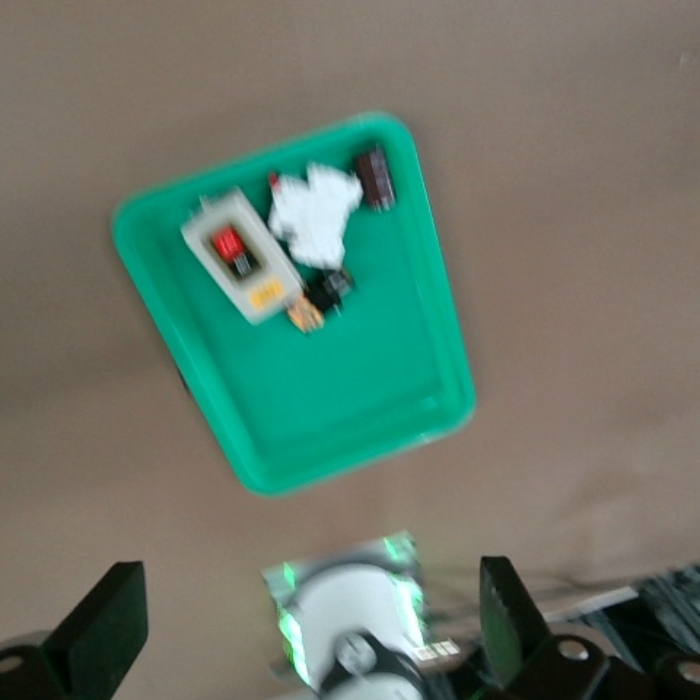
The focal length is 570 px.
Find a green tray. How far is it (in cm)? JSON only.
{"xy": [304, 409], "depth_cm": 60.2}
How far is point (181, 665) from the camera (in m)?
0.751
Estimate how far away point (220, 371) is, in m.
0.563
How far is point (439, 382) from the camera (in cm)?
61.5
